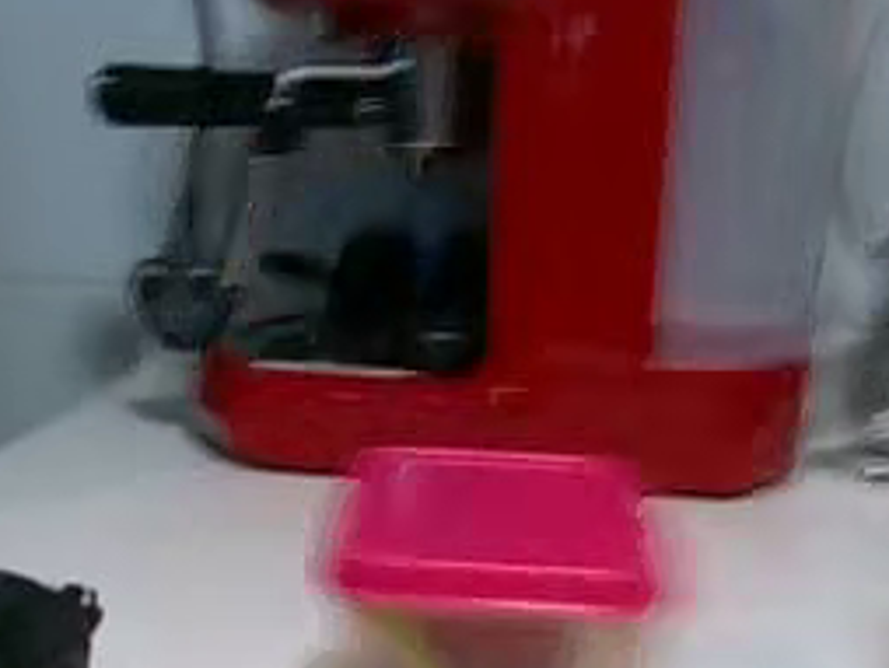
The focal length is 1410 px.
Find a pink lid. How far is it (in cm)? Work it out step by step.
Pixel: (442, 529)
Endpoints: (339, 527), (646, 540)
Size in pixels = sqrt((646 - 339)**2 + (540 - 527)**2) = 307 px
True size ~ 5.1 cm
Distance from the camera = focal length * true size / size in pixels = 1410 * 5.1 / 307 = 23.4 cm
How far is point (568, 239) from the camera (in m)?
0.512
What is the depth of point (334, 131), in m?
0.585
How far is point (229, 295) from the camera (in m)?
0.576
